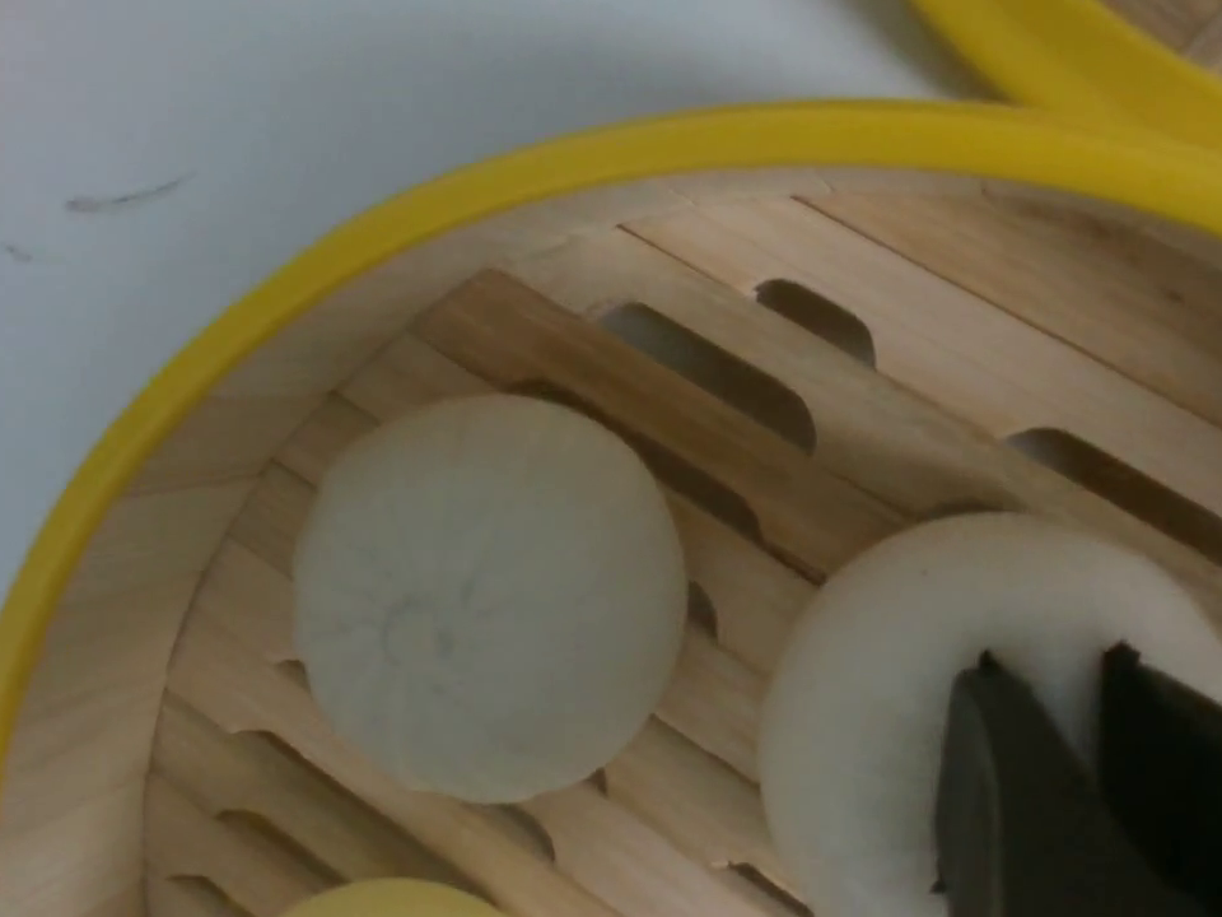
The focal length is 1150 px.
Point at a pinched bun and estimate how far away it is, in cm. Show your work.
Pixel: (880, 712)
Opposite edges: (767, 825), (1157, 567)
Apparent span = sqrt((1157 - 767)^2 + (825 - 567)^2) = 468 px
Actual span: about 5.5 cm
Depth = focal length * actual span / apparent span = 1150 * 5.5 / 468 = 13.5 cm
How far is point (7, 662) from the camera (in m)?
0.156
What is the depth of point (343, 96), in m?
0.218
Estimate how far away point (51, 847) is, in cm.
17.2
